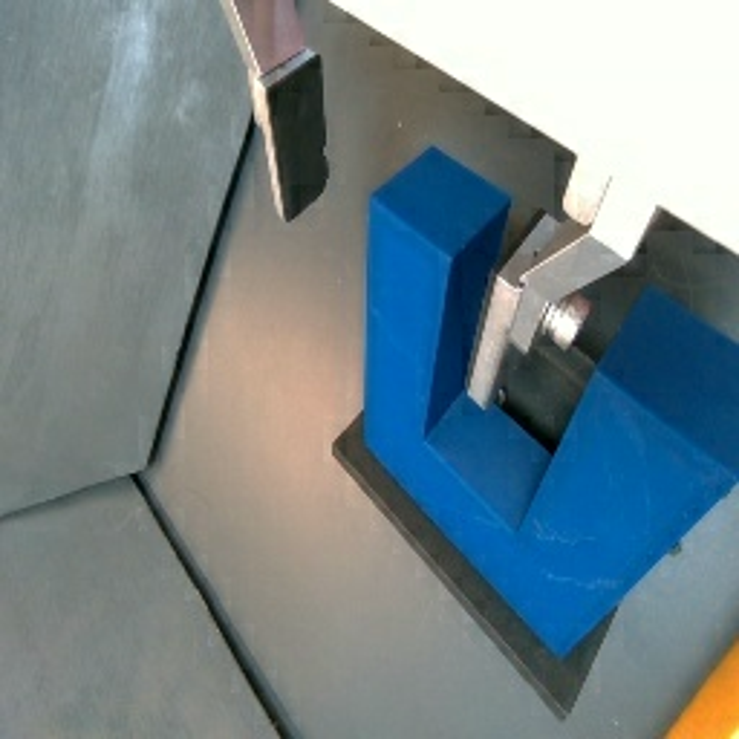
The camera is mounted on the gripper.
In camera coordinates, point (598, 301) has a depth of 18.2 cm.
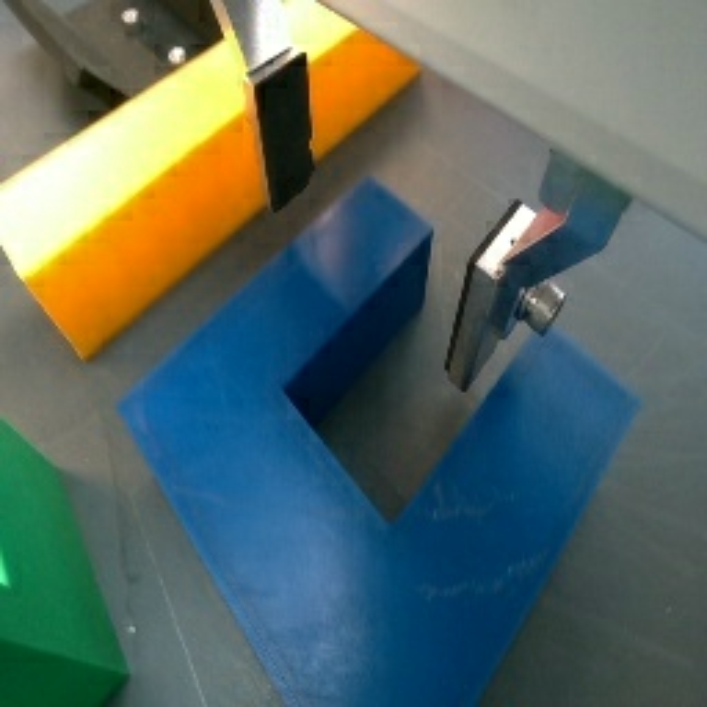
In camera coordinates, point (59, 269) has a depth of 13.7 cm.
